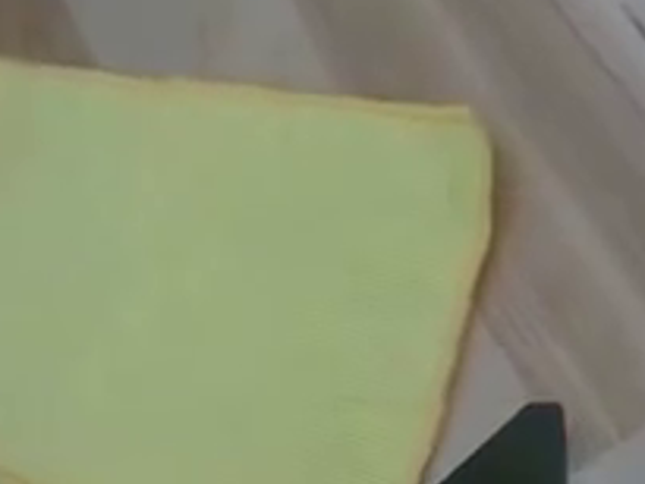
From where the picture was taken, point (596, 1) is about thirty-two centimetres away.
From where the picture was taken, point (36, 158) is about forty-five centimetres away.
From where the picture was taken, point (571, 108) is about thirty-two centimetres away.
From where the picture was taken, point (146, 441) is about thirty-eight centimetres away.
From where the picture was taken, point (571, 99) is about thirty-two centimetres away.
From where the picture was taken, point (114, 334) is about forty centimetres away.
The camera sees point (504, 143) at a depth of thirty-three centimetres.
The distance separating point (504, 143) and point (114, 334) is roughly sixteen centimetres.
